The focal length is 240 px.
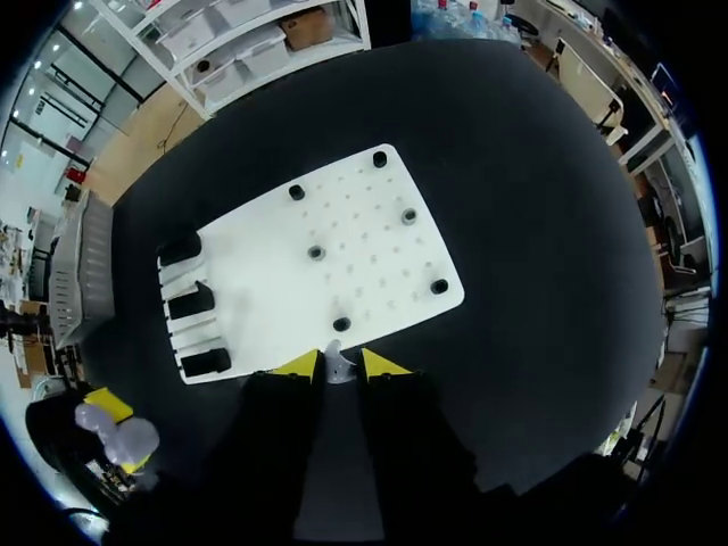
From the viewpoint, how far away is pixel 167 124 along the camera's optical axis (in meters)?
1.43

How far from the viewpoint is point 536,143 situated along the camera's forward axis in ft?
0.62

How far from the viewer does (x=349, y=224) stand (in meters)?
0.20

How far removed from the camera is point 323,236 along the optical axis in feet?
0.66

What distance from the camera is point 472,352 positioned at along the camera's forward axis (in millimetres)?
172

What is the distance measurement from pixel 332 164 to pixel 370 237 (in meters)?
0.08

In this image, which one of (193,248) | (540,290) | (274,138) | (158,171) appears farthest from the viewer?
(158,171)

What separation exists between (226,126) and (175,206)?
12.6 centimetres

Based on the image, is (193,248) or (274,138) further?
(274,138)

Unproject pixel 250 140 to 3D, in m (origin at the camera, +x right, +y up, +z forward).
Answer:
(-0.116, 0.147, 0.239)

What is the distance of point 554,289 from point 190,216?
1.301 feet

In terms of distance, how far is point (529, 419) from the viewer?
0.489 ft

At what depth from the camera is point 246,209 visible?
0.22 metres

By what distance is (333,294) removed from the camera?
19.1 centimetres

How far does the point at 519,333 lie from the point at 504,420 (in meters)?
0.09

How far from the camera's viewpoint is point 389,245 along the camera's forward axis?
19.1 cm

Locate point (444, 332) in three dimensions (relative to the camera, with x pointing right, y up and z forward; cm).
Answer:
(7.6, -5.4, 17.8)

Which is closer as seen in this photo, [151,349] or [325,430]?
[325,430]

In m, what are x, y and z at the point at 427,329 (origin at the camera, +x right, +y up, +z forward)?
(0.062, -0.051, 0.181)

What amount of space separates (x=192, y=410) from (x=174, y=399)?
0.03m

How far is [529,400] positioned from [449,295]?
14.3cm

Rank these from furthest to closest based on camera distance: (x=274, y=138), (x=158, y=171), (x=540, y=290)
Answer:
1. (x=158, y=171)
2. (x=274, y=138)
3. (x=540, y=290)

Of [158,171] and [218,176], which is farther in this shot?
[158,171]
